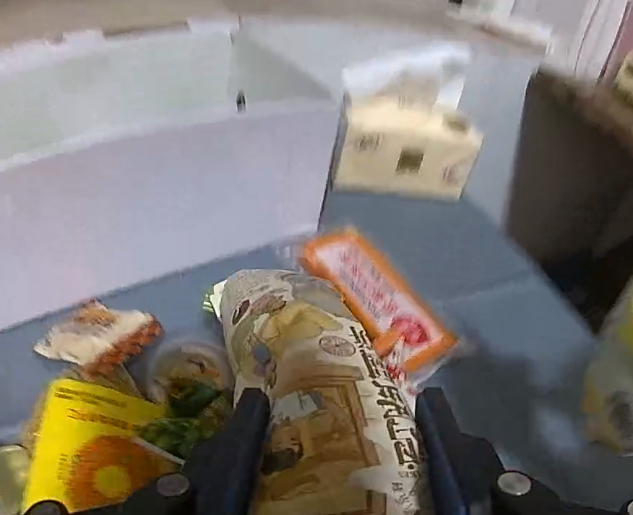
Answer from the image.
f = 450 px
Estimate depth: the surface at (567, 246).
107.0 centimeters.
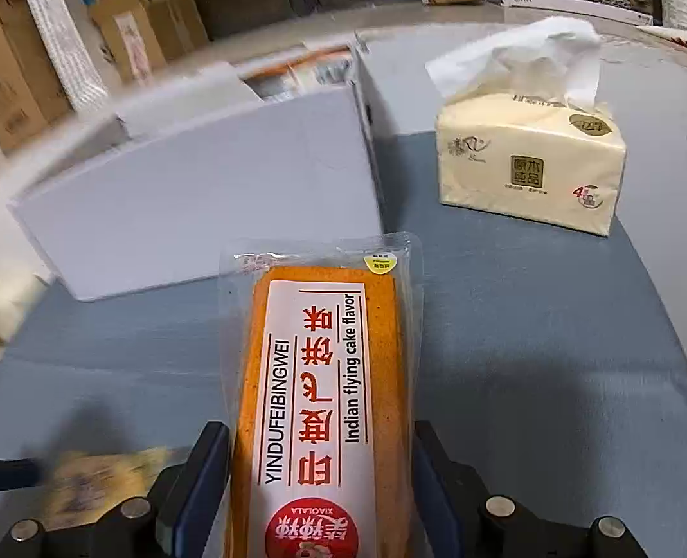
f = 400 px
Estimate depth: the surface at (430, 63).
24.6 centimeters.
